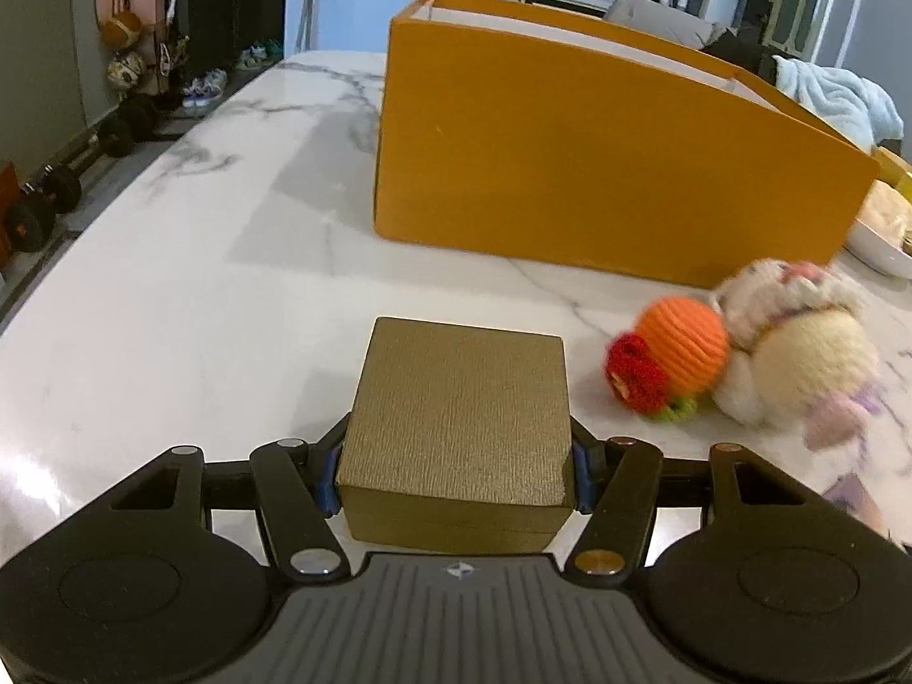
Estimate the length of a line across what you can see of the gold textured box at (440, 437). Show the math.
True size ≈ 5.4 cm
Endpoints: (346, 427), (570, 452)
Size in the image = sqrt((570 - 346)^2 + (452 - 427)^2) = 225 px
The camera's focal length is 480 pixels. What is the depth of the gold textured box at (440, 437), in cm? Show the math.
Distance from the camera = focal length * true size / size in the image = 480 * 5.4 / 225 = 11.5 cm
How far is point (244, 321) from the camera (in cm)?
19.3
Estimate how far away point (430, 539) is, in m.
0.11
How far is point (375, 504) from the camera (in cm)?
10.3
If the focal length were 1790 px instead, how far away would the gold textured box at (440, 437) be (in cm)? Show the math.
Distance from the camera = focal length * true size / size in the image = 1790 * 5.4 / 225 = 43.0 cm
